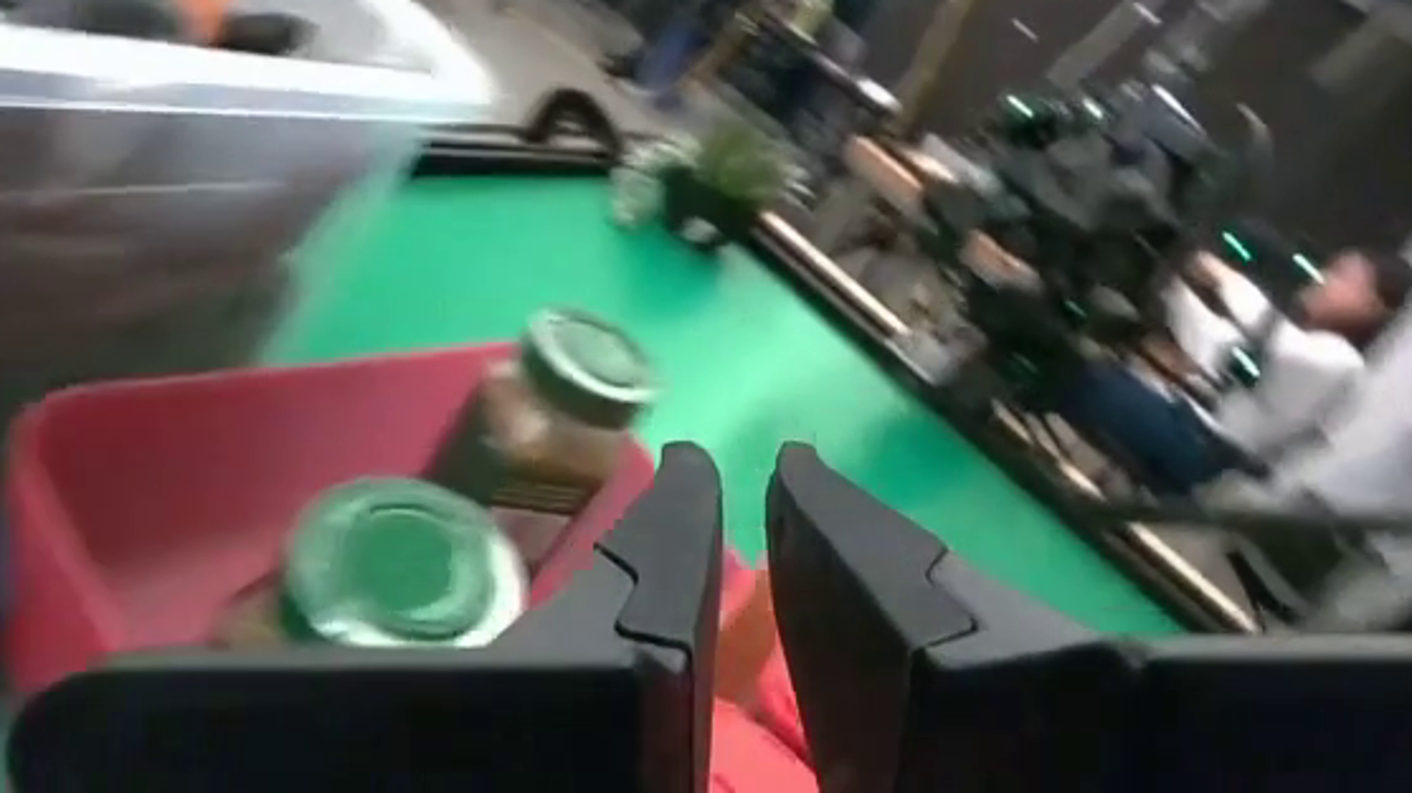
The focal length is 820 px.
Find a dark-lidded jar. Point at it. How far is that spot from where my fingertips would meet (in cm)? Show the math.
Where the fingertips would meet: at (738, 488), depth ≈ 11.0 cm
Dark-lidded jar: at (533, 449), depth ≈ 24.6 cm
Forward = object depth - fingertip depth = 24.6 - 11.0 = 13.6 cm
Right of the fingertips ≈ -4.9 cm
Down from the fingertips ≈ 1.2 cm
Straight-line distance = sqrt(forward^2 + right^2 + down^2) = sqrt(13.6^2 + (-4.9)^2 + 1.2^2) = 14.5 cm
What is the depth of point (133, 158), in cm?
18.1
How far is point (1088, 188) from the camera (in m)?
0.546
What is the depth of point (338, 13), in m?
0.274
